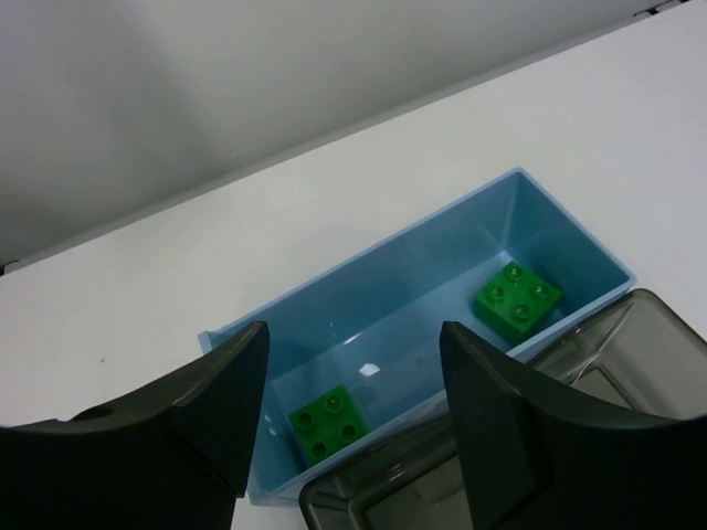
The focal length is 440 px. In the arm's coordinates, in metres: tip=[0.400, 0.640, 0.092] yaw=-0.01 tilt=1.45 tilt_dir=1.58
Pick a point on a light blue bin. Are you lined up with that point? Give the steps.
Light blue bin: pixel (359, 328)
Going straight down, the gripper lands at: (383, 410)
Offset right in the image ~ -0.011 m
Offset up in the image ~ 0.046 m
Image right, in the arm's axes = (cos(yaw), sin(yaw)) = (cos(-0.01), sin(-0.01)) = (1.000, -0.010)
Image up, in the arm's axes = (-sin(yaw), cos(yaw)) = (0.010, 1.000)
Move = offset right * image right + offset up * image up = -0.011 * (1.000, -0.010) + 0.046 * (0.010, 1.000) = (-0.011, 0.046) m
New position = tip + move = (0.400, 0.640) + (-0.011, 0.046) = (0.389, 0.686) m
Distance to move = sqrt((-0.011)**2 + 0.046**2) = 0.047 m
Lined up (within 0.02 m)? 0.047 >= 0.02, so no
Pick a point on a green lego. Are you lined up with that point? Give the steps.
Green lego: pixel (516, 298)
Going straight down, the gripper lands at: (383, 410)
Offset right in the image ~ 0.074 m
Offset up in the image ~ 0.047 m
Image right, in the arm's axes = (cos(yaw), sin(yaw)) = (cos(-0.01), sin(-0.01)) = (1.000, -0.010)
Image up, in the arm's axes = (-sin(yaw), cos(yaw)) = (0.010, 1.000)
Move = offset right * image right + offset up * image up = 0.074 * (1.000, -0.010) + 0.047 * (0.010, 1.000) = (0.074, 0.046) m
New position = tip + move = (0.400, 0.640) + (0.074, 0.046) = (0.474, 0.686) m
Distance to move = sqrt(0.074**2 + 0.046**2) = 0.087 m
Lined up (within 0.02 m)? 0.087 >= 0.02, so no
